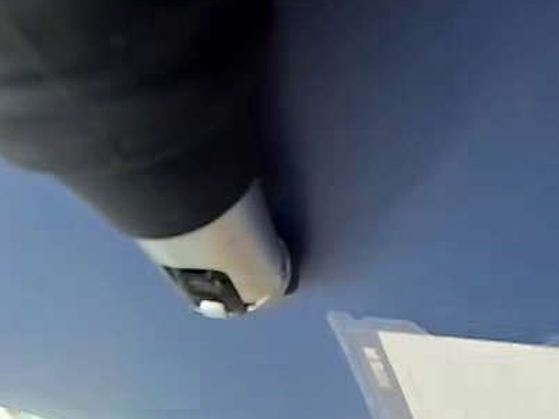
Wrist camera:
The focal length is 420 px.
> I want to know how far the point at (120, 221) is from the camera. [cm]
Roughly 8.2cm.
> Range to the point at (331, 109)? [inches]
Roughly 3.1in.
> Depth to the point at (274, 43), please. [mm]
Roughly 75mm.
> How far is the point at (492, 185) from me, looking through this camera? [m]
Roughly 0.079m.
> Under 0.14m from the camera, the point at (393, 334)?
Yes.
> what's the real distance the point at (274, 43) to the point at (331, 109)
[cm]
Roughly 1.6cm.
